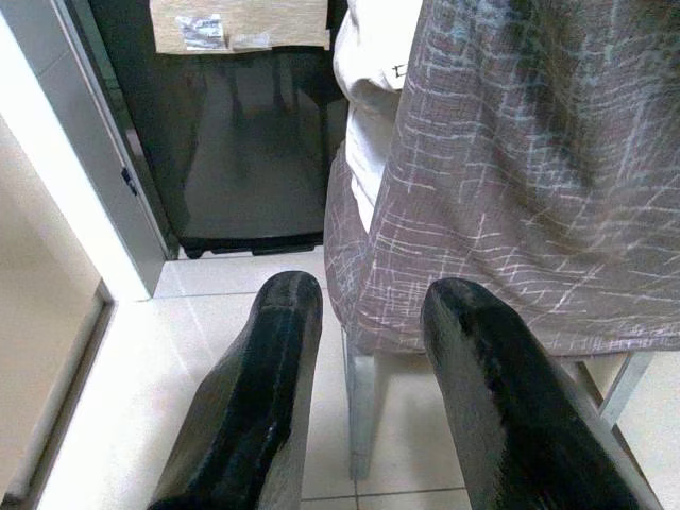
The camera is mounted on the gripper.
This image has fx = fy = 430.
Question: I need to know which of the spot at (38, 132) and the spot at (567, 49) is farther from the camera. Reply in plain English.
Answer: The spot at (38, 132) sits farther back.

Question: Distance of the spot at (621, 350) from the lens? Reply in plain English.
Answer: The camera is 43.6 cm from the spot at (621, 350).

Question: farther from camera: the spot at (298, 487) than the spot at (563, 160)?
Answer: No

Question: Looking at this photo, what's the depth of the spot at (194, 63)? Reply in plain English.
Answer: It's 78.8 cm away.

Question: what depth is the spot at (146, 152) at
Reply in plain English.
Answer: It's about 91.9 cm away.

